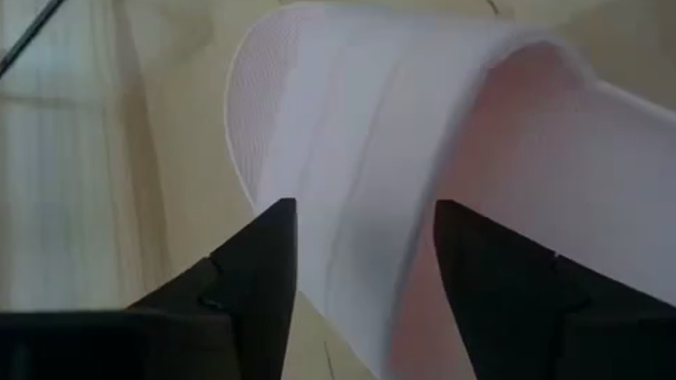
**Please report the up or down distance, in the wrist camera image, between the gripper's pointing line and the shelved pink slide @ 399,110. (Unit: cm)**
up 2.7 cm

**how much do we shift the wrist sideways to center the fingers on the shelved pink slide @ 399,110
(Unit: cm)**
right 0.7 cm

